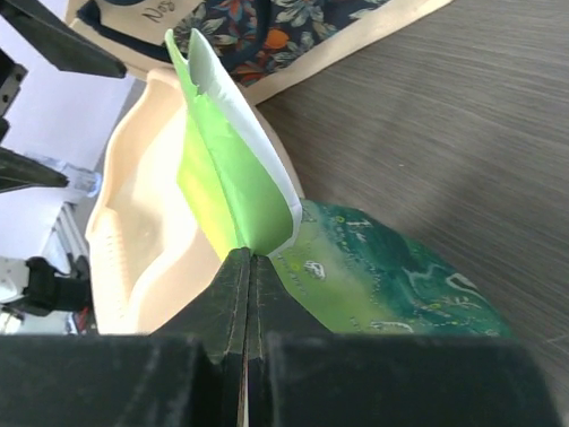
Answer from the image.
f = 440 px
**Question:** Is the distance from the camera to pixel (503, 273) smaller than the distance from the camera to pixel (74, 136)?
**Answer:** yes

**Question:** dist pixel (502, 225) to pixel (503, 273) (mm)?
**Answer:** roughly 38 mm

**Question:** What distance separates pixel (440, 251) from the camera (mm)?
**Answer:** roughly 381 mm

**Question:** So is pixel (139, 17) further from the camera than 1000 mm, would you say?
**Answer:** no

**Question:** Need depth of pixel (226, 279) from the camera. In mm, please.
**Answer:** roughly 114 mm

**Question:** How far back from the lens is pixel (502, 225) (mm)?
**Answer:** roughly 353 mm

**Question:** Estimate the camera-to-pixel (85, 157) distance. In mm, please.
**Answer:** roughly 979 mm

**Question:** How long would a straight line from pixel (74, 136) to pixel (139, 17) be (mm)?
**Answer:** roughly 580 mm

